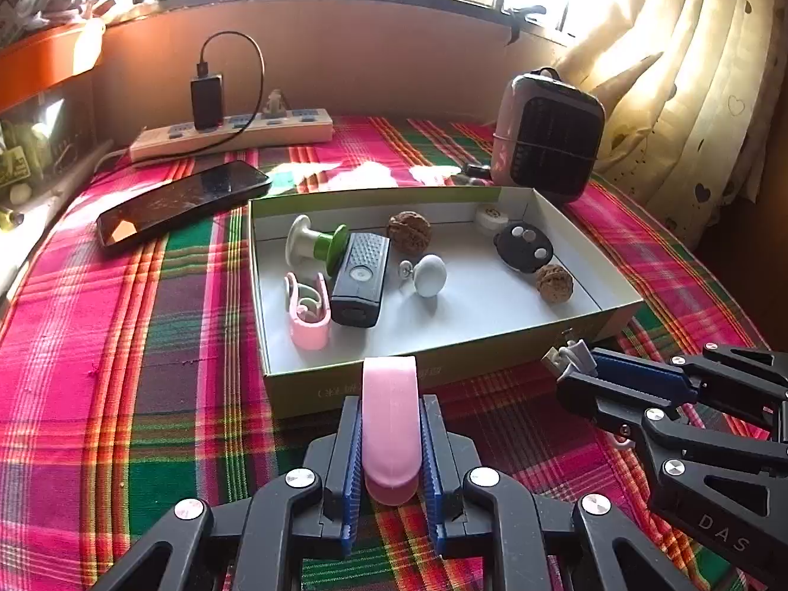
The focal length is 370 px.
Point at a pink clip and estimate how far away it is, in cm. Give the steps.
Pixel: (390, 385)
Opposite edges: (361, 431), (420, 431)
Apparent size = 420 - 361 = 59 px
True size ≈ 1.7 cm
Distance = focal length · true size / apparent size = 370 · 1.7 / 59 = 10.7 cm
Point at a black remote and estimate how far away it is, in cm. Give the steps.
Pixel: (354, 299)
Opposite edges: (336, 276), (383, 283)
Apparent size = √((383 - 336)² + (283 - 276)²) = 48 px
True size ≈ 2.7 cm
Distance = focal length · true size / apparent size = 370 · 2.7 / 48 = 20.8 cm
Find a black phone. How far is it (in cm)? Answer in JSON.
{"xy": [222, 187], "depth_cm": 28.6}
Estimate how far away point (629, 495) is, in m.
0.149
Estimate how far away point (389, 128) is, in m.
0.479
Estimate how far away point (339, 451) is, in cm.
9.0
